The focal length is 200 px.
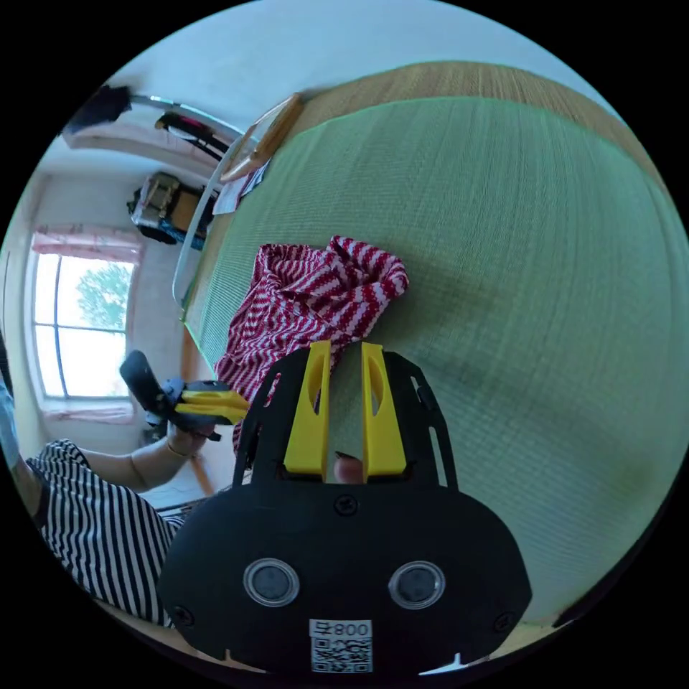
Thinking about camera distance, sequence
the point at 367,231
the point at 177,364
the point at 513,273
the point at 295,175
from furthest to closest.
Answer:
1. the point at 177,364
2. the point at 295,175
3. the point at 367,231
4. the point at 513,273

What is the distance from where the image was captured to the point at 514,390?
0.166 meters

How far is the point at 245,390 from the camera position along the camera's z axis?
39.6 cm

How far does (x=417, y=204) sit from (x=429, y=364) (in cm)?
22.2

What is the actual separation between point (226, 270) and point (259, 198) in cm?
27.2

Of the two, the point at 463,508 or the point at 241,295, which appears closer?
the point at 463,508

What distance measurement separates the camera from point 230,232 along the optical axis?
62.1 centimetres

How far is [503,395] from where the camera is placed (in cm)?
17.3

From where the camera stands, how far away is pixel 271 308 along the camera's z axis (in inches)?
13.47

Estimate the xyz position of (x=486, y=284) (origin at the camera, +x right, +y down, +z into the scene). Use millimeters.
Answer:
(154, -75, 186)

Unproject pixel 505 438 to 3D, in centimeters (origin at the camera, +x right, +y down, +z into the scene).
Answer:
(17.0, 9.3, 16.6)

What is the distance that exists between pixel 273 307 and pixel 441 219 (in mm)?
297

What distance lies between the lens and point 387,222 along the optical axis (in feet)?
0.844

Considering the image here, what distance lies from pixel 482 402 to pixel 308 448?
0.199m

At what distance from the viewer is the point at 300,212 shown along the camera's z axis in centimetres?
37.6

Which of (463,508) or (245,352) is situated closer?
(463,508)

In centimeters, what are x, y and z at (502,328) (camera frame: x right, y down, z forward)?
(16.4, -2.5, 17.6)

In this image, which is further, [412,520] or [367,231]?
[367,231]

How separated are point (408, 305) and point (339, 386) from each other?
0.487ft

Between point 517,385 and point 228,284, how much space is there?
740 mm

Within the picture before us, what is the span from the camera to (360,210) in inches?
11.20

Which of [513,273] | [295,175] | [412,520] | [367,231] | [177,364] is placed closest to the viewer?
[412,520]

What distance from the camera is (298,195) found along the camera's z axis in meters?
0.385
